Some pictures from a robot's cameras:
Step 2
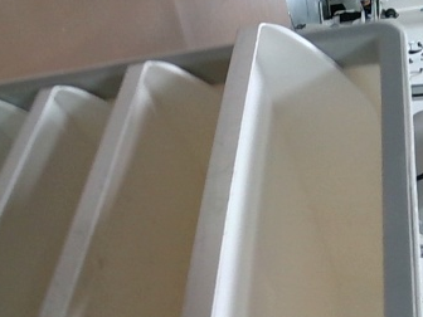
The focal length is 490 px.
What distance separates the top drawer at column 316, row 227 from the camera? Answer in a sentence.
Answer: Along the camera's viewing axis, the top drawer at column 316, row 227 is 10.5 inches out.
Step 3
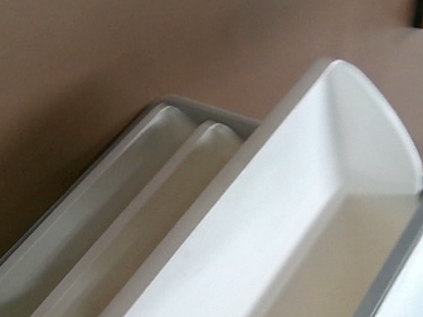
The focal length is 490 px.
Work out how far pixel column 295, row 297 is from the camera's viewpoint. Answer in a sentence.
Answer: Looking through the camera, pixel column 295, row 297 is about 13.9 inches away.
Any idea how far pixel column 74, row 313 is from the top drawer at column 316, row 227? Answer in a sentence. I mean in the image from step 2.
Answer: Taking depth into account, pixel column 74, row 313 and the top drawer at column 316, row 227 are 5.3 inches apart.
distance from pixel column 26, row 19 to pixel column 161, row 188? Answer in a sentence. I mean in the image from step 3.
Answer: distance from pixel column 26, row 19 to pixel column 161, row 188 is roughly 6.6 inches
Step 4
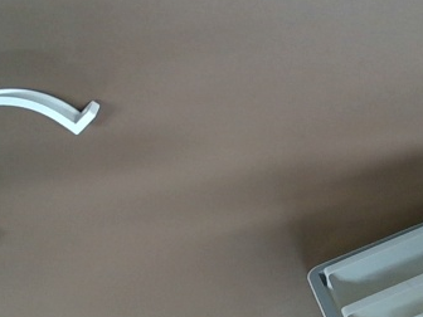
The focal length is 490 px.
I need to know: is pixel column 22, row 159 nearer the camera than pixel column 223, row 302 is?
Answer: yes
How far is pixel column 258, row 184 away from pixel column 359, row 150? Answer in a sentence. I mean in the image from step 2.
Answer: Pixel column 258, row 184 and pixel column 359, row 150 sit about 2.6 inches from each other.
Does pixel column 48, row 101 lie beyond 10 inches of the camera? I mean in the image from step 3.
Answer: yes
